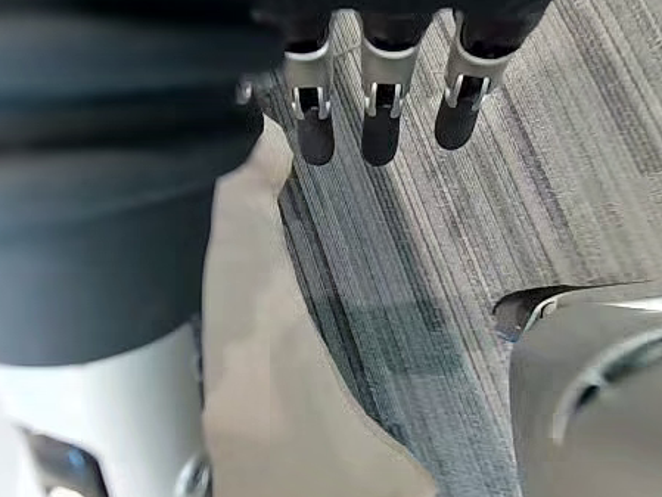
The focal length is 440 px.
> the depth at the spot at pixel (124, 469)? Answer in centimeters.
6.4 centimeters
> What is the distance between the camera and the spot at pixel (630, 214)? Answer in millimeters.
543 millimeters
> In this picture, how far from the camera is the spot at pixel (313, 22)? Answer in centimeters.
12.1 centimeters
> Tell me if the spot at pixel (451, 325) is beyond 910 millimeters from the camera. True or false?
False
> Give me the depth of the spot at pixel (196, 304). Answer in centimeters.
6.3 centimeters
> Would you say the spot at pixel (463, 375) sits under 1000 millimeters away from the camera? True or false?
True
